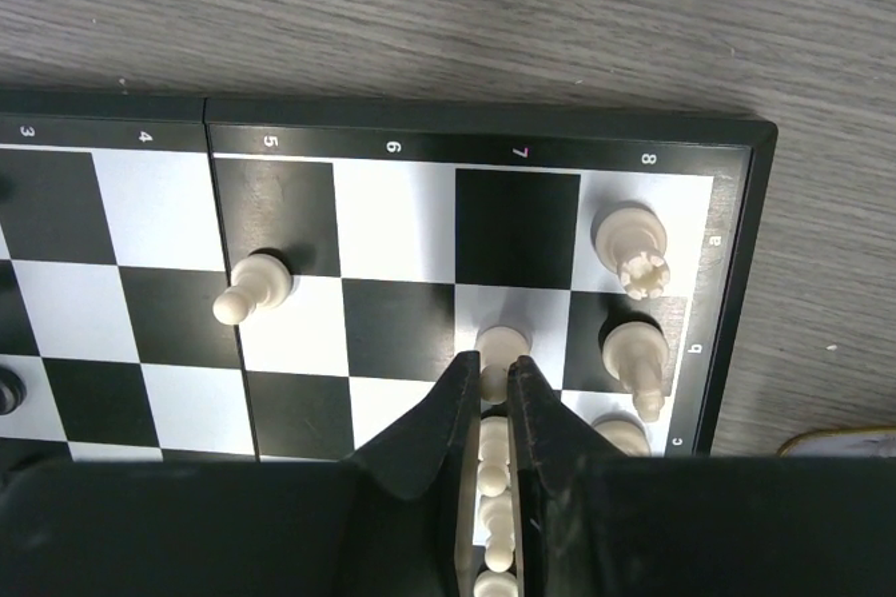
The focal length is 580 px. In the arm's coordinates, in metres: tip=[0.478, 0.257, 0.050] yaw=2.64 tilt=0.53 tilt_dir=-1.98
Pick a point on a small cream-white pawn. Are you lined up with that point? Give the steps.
Small cream-white pawn: pixel (492, 481)
Where the gripper would land: (493, 351)
Offset right in the picture ≈ 0.000 m
Offset up in the picture ≈ -0.041 m
Picture right, in the arm's axes = (cos(yaw), sin(yaw)) = (cos(2.64), sin(2.64)) = (-0.877, 0.481)
Picture up, in the arm's axes = (-sin(yaw), cos(yaw)) = (-0.481, -0.877)
Move = offset right * picture right + offset up * picture up = 0.000 * (-0.877, 0.481) + (-0.041) * (-0.481, -0.877) = (0.020, 0.036) m
Goal = tip + move = (0.478, 0.257) + (0.020, 0.036) = (0.498, 0.293) m
Distance to move = sqrt(0.020^2 + 0.036^2) = 0.041 m
Lined up (within 0.02 m)? 0.041 >= 0.02, so no
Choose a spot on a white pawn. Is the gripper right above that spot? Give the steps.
White pawn: pixel (261, 277)
Where the gripper would land: (493, 351)
Offset right in the picture ≈ -0.060 m
Offset up in the picture ≈ 0.021 m
Picture right, in the arm's axes = (cos(yaw), sin(yaw)) = (cos(2.64), sin(2.64)) = (-0.877, 0.481)
Picture up, in the arm's axes = (-sin(yaw), cos(yaw)) = (-0.481, -0.877)
Move = offset right * picture right + offset up * picture up = -0.060 * (-0.877, 0.481) + 0.021 * (-0.481, -0.877) = (0.043, -0.047) m
Goal = tip + move = (0.478, 0.257) + (0.043, -0.047) = (0.521, 0.210) m
Distance to move = sqrt(0.043^2 + (-0.047)^2) = 0.064 m
Lined up (within 0.02 m)? 0.064 >= 0.02, so no
